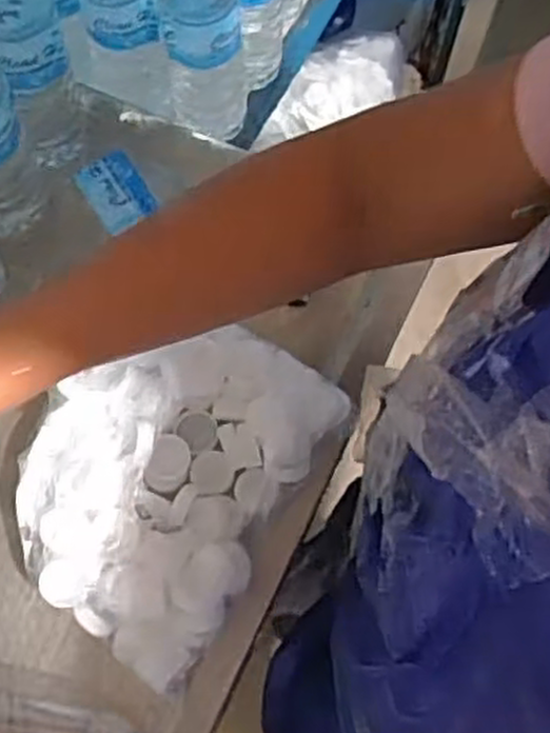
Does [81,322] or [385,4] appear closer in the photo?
[81,322]

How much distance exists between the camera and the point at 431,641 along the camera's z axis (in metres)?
0.327

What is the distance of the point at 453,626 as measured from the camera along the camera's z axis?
31.6 cm

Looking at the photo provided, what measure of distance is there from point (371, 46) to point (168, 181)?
1.763 ft

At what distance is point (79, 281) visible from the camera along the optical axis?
38.5 centimetres

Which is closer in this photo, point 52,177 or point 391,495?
point 391,495

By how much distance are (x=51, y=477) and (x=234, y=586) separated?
138mm

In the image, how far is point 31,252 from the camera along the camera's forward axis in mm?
631

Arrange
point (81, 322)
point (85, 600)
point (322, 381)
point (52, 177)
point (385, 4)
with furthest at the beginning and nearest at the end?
1. point (385, 4)
2. point (52, 177)
3. point (322, 381)
4. point (85, 600)
5. point (81, 322)

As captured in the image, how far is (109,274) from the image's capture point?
38.8 centimetres

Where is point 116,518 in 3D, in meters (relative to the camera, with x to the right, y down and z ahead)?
(-0.101, 0.097, 0.520)

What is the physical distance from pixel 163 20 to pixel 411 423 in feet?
1.283

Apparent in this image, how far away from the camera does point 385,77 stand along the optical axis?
106.1 centimetres

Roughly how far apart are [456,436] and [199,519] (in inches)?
10.25

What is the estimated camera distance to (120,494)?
0.524m

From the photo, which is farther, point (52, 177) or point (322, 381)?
point (52, 177)

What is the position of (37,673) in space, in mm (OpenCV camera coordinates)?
(-152, 196, 521)

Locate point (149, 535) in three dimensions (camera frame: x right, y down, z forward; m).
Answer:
(-0.080, 0.107, 0.519)

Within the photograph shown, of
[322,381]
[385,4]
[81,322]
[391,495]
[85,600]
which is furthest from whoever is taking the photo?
[385,4]

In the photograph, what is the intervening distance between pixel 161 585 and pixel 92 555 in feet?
0.157

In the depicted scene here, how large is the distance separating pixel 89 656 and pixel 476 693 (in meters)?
0.315

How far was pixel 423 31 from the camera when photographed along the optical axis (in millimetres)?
1614

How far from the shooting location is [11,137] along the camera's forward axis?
1.690 feet
